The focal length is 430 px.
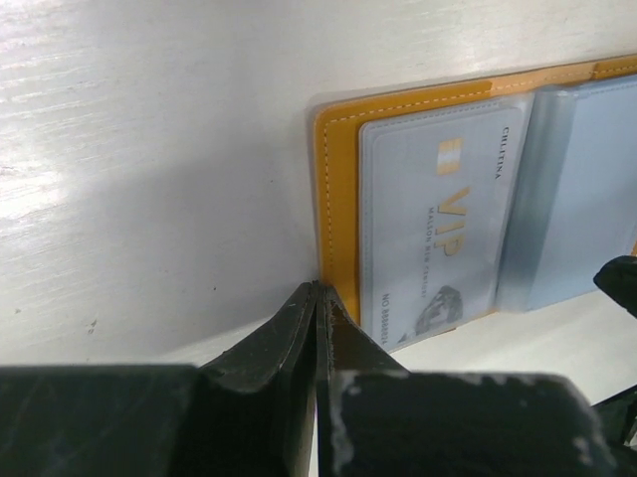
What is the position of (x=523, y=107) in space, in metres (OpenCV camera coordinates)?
(0.065, -0.041, 0.134)

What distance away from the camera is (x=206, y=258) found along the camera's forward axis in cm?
13.1

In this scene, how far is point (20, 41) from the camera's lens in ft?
0.300

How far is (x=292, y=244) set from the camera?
0.453 feet

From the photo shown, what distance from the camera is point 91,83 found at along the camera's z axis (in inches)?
3.90

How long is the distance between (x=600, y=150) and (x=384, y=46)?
3.57 inches

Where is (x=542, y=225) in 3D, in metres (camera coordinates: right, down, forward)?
(0.084, -0.005, 0.158)

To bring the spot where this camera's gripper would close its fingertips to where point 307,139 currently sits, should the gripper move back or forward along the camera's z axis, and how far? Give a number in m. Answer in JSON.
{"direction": "back", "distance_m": 0.027}

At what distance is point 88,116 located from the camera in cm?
10.2

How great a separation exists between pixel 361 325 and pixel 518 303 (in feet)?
0.232

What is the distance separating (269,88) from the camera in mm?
112

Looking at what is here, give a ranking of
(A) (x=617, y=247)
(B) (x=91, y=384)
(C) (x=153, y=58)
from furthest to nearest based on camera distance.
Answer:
1. (A) (x=617, y=247)
2. (C) (x=153, y=58)
3. (B) (x=91, y=384)

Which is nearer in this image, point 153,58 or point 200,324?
point 153,58

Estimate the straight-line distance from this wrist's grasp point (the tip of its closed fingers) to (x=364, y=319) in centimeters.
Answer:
2.0

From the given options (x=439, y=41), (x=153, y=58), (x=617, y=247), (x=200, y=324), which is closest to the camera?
(x=153, y=58)

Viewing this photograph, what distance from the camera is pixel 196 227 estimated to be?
4.90 inches

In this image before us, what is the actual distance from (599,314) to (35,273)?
10.13 inches

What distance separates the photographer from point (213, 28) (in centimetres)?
10.2

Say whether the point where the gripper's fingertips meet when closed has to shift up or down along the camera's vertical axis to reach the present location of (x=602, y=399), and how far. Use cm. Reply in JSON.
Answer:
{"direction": "down", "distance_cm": 9.4}

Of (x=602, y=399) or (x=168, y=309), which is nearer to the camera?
(x=168, y=309)

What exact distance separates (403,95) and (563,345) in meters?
0.184

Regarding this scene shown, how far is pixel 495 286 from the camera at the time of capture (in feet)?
0.565

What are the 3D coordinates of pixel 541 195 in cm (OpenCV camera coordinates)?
(8.0, -1.6, 15.2)

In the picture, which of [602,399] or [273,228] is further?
[602,399]

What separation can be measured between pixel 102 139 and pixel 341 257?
0.076m

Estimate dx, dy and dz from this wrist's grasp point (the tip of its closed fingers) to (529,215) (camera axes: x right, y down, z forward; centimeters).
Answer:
(7.7, -2.7, 0.6)

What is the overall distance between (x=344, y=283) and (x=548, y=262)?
0.285ft
